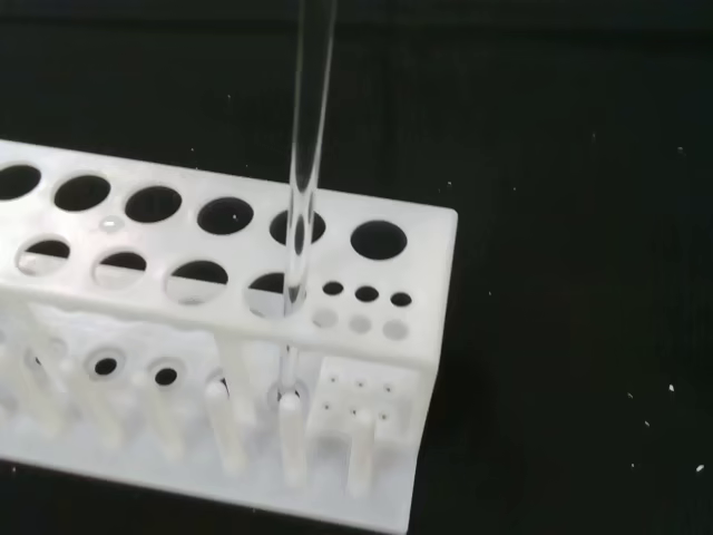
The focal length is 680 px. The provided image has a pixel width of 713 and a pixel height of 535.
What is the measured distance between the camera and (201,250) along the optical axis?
249mm

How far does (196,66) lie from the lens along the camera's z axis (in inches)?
17.74

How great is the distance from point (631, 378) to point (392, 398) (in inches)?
4.60

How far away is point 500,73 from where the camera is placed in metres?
0.457

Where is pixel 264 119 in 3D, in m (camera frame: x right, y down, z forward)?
(-0.059, -0.092, 0.422)

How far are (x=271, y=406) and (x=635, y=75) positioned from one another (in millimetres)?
334

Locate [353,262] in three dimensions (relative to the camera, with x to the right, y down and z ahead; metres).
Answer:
(-0.002, -0.002, 0.247)

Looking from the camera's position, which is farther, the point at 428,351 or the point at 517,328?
the point at 517,328

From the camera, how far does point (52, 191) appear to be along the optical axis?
26.5cm

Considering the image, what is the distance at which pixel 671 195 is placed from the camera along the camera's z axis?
0.395 metres

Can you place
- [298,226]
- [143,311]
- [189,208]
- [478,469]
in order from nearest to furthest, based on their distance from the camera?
1. [298,226]
2. [143,311]
3. [189,208]
4. [478,469]

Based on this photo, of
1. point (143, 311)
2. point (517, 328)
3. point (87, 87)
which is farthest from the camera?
point (87, 87)

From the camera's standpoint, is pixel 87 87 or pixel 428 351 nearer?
pixel 428 351

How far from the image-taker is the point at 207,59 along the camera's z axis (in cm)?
45.5

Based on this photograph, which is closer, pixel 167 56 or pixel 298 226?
pixel 298 226

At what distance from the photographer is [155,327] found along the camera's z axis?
326 mm

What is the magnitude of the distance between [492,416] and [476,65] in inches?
10.07

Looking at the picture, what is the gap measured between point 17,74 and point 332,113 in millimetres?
204

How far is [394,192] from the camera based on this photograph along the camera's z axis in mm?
390

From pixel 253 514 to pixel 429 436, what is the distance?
8.2 centimetres

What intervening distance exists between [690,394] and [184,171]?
0.248 m

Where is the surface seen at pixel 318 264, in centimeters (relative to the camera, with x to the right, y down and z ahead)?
(-1.5, -0.1, 24.7)

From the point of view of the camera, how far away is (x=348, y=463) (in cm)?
28.5
